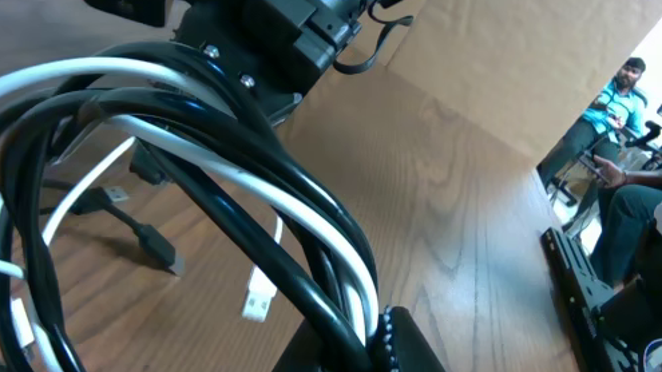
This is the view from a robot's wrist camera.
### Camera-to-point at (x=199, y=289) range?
11.5in, roughly.

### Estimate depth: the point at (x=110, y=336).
The depth is 9.6in.

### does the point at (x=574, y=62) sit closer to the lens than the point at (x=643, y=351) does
nope

